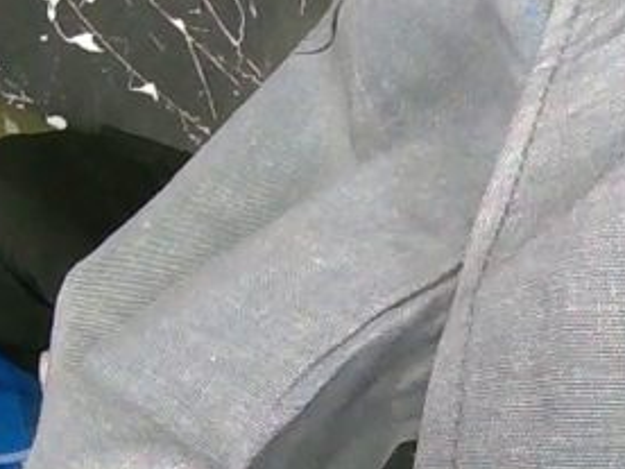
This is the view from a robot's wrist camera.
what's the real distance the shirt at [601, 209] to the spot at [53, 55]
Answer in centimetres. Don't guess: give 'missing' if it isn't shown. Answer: approx. 35.0 cm
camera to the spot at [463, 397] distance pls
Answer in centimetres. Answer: approx. 10.5 cm
